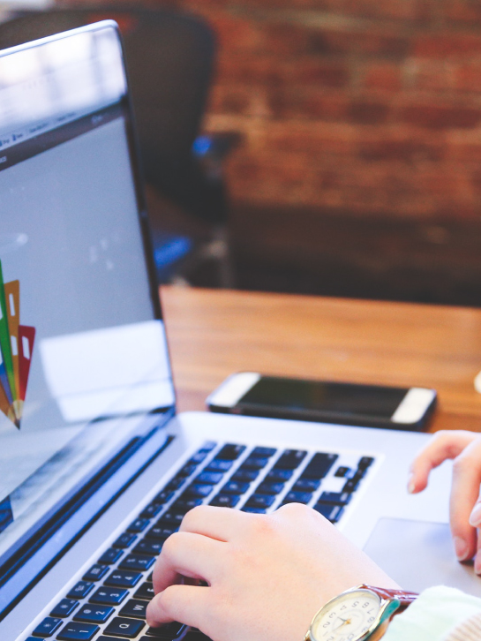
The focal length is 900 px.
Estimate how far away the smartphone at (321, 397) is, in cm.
85.6
